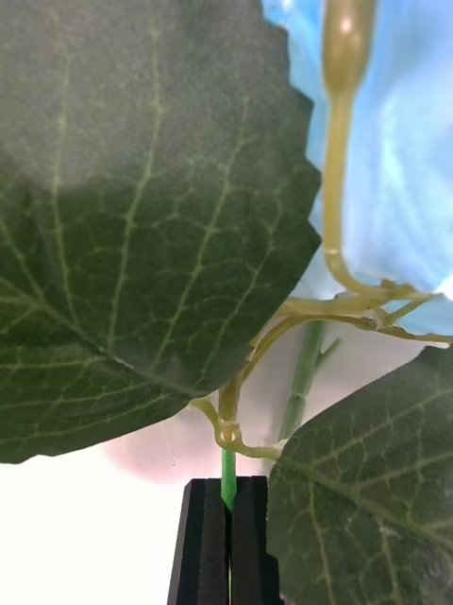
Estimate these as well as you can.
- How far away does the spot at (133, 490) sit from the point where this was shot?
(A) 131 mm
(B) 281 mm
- A
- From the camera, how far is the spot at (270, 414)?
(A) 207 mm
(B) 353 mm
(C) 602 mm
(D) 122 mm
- D
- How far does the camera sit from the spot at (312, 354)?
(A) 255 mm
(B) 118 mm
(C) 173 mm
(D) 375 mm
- B
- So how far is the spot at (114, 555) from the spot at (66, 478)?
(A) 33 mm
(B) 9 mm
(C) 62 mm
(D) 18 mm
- A
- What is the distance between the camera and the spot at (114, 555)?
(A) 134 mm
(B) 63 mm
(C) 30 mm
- A
